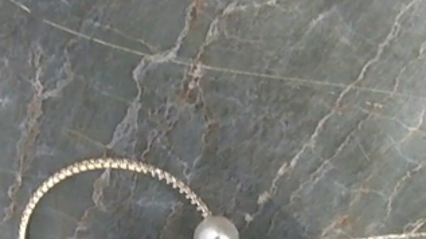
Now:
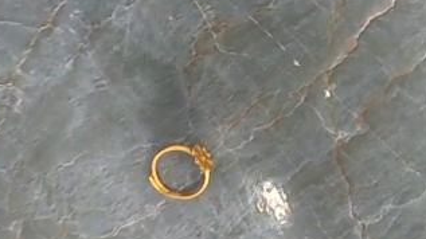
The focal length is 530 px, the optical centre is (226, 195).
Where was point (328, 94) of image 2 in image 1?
out of view
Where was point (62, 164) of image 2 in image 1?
out of view
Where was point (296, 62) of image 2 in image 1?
out of view
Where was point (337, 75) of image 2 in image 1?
out of view
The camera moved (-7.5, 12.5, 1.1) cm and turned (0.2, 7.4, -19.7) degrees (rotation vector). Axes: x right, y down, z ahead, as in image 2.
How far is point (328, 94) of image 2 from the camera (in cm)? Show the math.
Same point in image 1: out of view, so can't triangulate
Estimated depth ~ 17.5 cm
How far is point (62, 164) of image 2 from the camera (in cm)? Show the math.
Same point in image 1: out of view, so can't triangulate
Estimated depth ~ 19.1 cm
